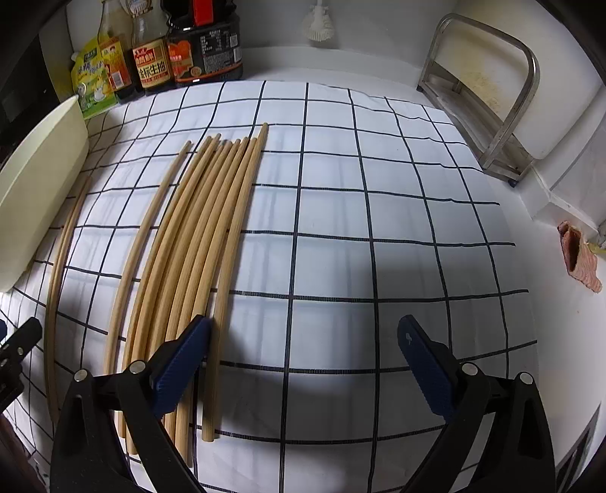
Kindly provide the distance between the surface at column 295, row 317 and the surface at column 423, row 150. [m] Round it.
around 0.18m
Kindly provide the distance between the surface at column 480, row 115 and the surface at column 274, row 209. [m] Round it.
around 0.36m
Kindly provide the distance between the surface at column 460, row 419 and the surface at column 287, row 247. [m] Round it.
around 0.12m
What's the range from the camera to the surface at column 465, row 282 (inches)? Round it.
around 5in
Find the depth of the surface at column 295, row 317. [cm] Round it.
around 12cm
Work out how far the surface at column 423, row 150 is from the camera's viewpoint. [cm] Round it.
around 18cm
